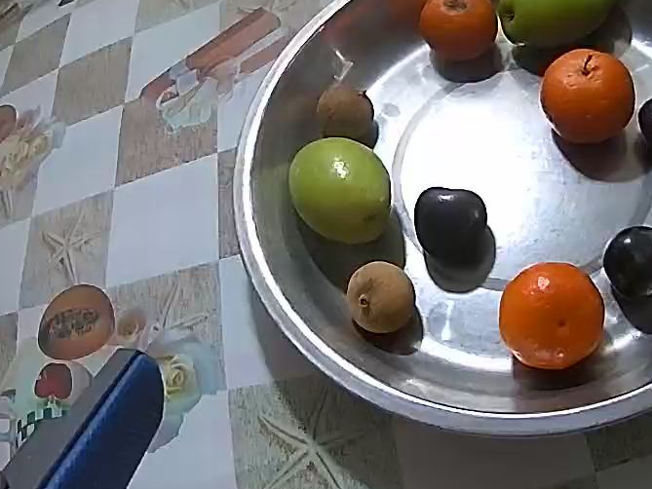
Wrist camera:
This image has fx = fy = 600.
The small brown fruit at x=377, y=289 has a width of 0.024 metres.
